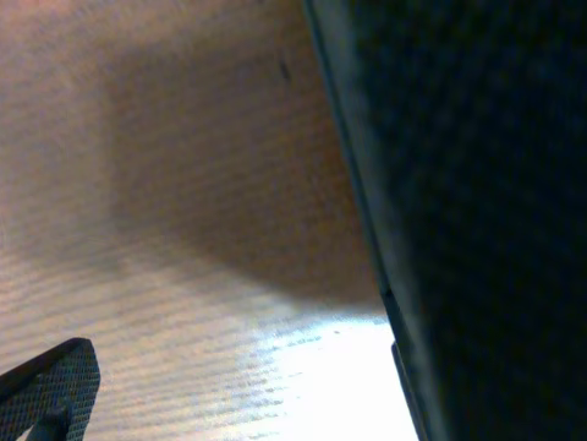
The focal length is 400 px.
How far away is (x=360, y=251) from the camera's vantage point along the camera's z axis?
110 millimetres

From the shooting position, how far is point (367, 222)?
0.108 m

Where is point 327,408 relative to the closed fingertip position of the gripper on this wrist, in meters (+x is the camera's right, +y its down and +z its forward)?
(0.015, 0.023, 0.025)

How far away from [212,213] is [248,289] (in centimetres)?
2.4

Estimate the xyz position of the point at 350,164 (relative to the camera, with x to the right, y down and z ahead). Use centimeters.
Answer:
(1.5, -1.5, 10.6)

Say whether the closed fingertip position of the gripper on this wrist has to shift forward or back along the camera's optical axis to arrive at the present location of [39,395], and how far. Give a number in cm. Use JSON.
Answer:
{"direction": "back", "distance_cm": 2.2}

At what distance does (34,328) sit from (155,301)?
0.044m

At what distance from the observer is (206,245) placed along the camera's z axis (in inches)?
4.50

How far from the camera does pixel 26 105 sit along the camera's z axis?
11.1 centimetres

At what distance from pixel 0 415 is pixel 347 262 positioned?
0.082 metres

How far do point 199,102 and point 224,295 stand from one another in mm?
55

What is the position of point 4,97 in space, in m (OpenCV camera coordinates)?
(-0.085, -0.036, 0.112)

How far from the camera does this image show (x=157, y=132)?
10.9 cm

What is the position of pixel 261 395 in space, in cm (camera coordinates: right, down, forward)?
(-1.0, 5.4, 12.2)

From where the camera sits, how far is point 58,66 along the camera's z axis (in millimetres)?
108

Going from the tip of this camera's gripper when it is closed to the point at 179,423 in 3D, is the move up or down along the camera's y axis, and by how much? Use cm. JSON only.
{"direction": "down", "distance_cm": 3.2}

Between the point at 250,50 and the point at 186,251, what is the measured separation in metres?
0.058

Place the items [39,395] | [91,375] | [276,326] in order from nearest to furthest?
[39,395] → [91,375] → [276,326]

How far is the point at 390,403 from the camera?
11.8cm

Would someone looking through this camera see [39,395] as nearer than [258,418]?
Yes

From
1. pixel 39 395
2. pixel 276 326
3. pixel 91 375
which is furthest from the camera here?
pixel 276 326

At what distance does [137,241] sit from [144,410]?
5.7cm

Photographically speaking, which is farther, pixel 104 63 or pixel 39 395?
pixel 104 63

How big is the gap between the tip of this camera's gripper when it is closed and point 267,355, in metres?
0.025

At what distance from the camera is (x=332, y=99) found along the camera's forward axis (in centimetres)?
10.4

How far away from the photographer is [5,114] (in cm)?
11.3
